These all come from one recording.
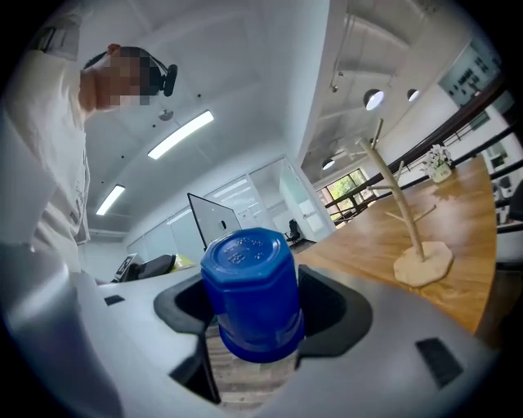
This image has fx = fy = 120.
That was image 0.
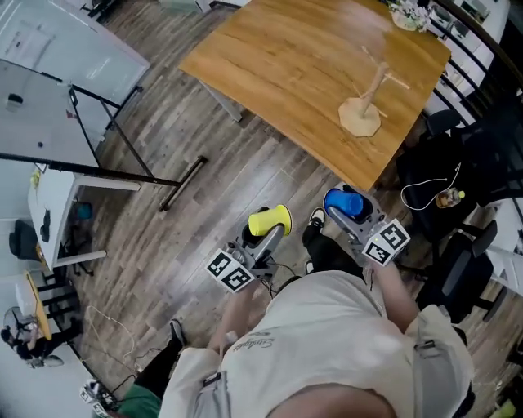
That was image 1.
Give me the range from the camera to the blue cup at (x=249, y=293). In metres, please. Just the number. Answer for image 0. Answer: 0.06
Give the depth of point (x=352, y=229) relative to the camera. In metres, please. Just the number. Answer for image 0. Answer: 0.74
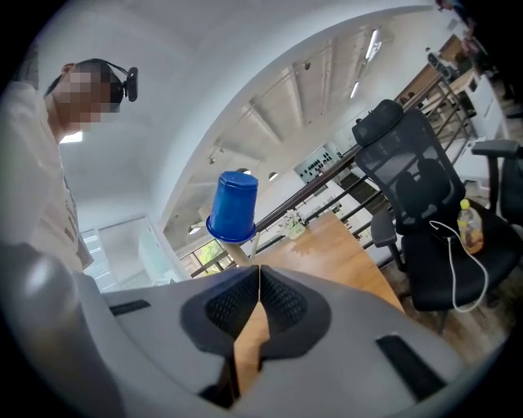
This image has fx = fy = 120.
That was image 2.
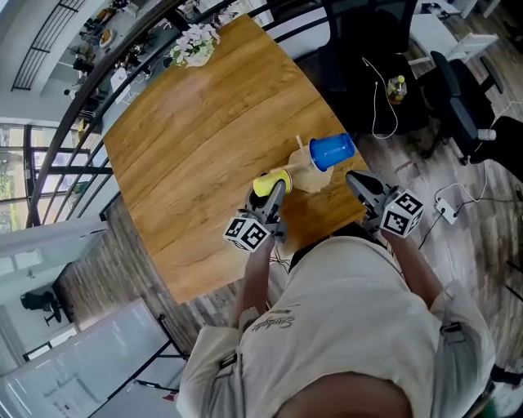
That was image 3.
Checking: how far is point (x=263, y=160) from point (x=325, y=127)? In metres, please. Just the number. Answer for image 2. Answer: 3.52
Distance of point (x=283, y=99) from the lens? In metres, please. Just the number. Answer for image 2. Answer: 3.31
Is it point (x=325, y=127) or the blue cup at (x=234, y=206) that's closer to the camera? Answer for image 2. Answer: blue cup at (x=234, y=206)
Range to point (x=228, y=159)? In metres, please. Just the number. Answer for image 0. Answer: 2.76
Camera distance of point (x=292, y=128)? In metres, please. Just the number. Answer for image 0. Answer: 2.14
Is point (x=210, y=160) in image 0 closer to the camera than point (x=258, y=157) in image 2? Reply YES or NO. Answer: YES.
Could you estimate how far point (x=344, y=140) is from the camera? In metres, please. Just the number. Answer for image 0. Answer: 4.34
